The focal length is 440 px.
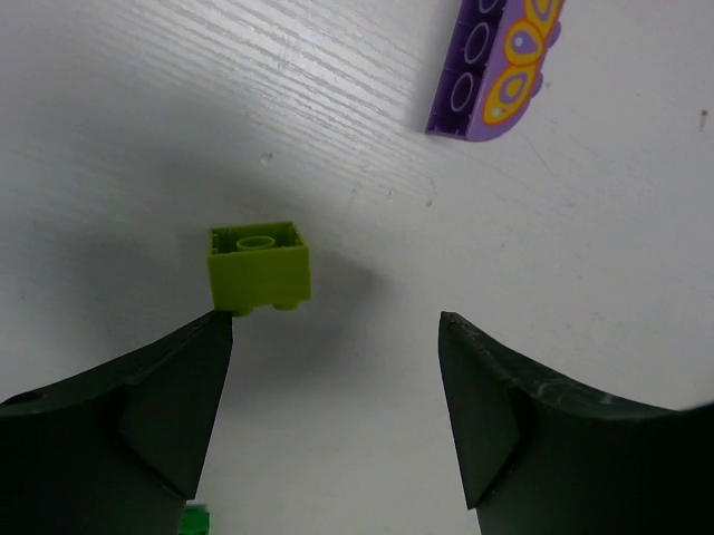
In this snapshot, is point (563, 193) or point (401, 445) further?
point (401, 445)

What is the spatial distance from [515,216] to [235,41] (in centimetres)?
13.2

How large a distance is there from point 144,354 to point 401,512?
195 millimetres

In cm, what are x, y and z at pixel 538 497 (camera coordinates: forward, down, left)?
(7.1, 3.7, -3.1)

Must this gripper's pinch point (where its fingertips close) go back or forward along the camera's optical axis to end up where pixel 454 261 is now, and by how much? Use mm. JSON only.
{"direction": "forward", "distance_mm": 43}

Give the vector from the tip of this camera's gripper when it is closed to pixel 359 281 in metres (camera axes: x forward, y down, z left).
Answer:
(0.034, -0.013, -0.010)

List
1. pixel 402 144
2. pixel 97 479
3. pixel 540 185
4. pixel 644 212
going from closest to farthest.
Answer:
1. pixel 97 479
2. pixel 402 144
3. pixel 540 185
4. pixel 644 212

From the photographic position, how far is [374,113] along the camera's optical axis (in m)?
0.161

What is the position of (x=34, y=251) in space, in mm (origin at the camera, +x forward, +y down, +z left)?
(147, -7, 107)

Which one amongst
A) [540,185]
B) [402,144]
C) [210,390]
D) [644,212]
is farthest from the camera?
[644,212]

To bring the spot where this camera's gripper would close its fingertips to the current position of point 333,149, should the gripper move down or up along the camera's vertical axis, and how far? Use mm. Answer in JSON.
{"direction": "up", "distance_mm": 62}

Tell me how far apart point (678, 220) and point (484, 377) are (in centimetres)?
19.0

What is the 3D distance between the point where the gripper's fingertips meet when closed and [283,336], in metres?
0.041

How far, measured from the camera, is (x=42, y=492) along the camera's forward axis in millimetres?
62

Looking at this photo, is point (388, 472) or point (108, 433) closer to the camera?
point (108, 433)

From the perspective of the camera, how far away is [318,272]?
0.177 m

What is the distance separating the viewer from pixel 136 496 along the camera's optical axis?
0.085 meters

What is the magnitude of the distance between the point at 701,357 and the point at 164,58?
32.1 cm

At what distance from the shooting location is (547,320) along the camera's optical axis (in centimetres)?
21.9

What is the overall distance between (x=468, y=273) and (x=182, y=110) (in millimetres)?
132

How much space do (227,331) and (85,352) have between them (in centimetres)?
6.4

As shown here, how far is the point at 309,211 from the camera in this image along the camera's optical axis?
0.550 feet

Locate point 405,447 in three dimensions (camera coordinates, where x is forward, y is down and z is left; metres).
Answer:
(0.224, 0.090, -0.029)

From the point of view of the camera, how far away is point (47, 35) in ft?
0.420

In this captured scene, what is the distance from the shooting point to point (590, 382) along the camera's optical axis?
0.244 metres

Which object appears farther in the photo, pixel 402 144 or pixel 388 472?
pixel 388 472

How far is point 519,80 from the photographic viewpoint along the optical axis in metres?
0.137
